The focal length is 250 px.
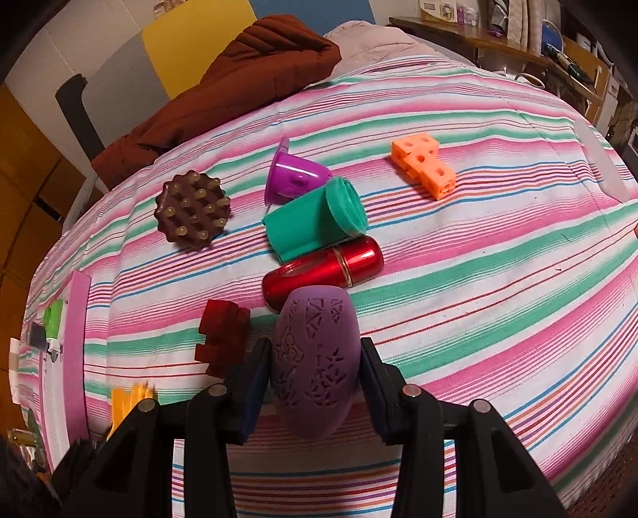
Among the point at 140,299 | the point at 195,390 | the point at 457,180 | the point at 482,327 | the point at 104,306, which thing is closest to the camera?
the point at 482,327

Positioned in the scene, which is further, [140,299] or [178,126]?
[178,126]

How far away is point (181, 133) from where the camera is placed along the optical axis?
0.289 meters

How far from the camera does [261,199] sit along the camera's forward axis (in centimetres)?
20.5

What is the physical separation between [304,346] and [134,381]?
6.78 inches

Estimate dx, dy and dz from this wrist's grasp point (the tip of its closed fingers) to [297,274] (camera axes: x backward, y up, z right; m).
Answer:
(-0.011, 0.039, -0.010)

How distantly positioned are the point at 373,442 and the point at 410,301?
85 mm

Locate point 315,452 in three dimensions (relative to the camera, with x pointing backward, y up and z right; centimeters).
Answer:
(-11.2, -9.8, 0.1)

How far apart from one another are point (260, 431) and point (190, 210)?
164mm

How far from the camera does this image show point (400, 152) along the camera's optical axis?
17.4 centimetres

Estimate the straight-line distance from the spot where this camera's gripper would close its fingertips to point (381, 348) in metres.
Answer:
0.038

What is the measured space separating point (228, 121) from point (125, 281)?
259mm

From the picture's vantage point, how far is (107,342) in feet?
0.609

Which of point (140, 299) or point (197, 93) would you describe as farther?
point (197, 93)

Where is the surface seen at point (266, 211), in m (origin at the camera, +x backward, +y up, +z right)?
(-0.198, 0.056, -0.040)

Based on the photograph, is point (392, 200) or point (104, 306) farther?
point (104, 306)

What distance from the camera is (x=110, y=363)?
0.170 meters

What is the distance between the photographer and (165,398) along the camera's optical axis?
144 mm

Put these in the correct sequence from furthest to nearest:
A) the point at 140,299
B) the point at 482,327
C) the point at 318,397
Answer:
1. the point at 140,299
2. the point at 482,327
3. the point at 318,397

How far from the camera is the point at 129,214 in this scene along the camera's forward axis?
26.9cm

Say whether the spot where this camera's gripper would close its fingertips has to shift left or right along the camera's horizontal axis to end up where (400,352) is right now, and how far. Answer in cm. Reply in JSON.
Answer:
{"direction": "right", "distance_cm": 4.8}

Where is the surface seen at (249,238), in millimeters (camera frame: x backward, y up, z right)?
(-189, 32, -51)

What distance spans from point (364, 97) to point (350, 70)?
119 mm

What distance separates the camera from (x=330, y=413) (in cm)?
9.1

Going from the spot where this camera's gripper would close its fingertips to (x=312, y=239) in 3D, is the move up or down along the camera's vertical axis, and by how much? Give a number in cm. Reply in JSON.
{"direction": "up", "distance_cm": 5.9}

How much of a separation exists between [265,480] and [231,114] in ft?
1.331

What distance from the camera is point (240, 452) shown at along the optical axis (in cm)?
11.9
